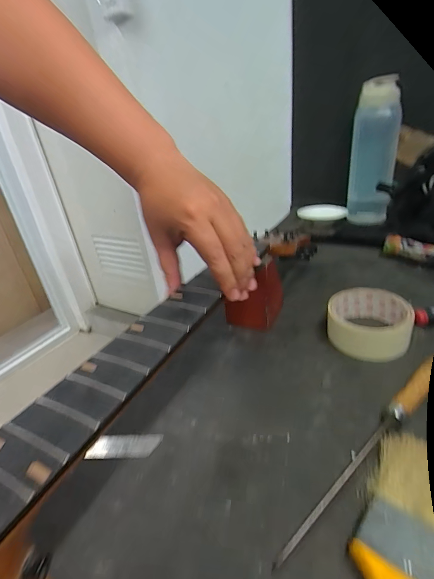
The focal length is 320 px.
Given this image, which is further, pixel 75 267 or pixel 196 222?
pixel 75 267

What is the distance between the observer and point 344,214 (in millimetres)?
662

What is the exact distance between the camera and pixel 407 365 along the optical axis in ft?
1.09

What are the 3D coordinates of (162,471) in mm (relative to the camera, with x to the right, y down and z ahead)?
(-46, 152, 266)

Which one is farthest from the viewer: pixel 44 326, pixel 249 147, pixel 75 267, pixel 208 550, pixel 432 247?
pixel 44 326

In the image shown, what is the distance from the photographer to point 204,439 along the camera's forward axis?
0.938ft

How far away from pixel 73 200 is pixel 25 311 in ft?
3.17

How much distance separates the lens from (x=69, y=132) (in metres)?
0.30

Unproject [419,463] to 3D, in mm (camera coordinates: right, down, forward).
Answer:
(139, 119, 219)

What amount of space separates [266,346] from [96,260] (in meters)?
1.36

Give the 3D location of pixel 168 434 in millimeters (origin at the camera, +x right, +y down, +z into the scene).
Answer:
(-44, 134, 294)

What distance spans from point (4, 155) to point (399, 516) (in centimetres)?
175.3

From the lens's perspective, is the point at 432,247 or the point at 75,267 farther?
the point at 75,267

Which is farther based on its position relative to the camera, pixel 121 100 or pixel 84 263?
pixel 84 263

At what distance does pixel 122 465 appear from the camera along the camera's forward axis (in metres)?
0.28

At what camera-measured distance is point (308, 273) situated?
1.735 feet

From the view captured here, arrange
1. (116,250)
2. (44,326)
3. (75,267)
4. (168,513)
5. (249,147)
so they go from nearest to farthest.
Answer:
(168,513) < (249,147) < (116,250) < (75,267) < (44,326)

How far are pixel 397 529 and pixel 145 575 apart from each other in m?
0.16

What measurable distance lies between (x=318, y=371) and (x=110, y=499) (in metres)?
0.22

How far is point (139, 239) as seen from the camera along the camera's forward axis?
4.462ft

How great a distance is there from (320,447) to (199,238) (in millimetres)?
203

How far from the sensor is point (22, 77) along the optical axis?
279 mm

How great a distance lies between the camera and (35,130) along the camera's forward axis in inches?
52.19
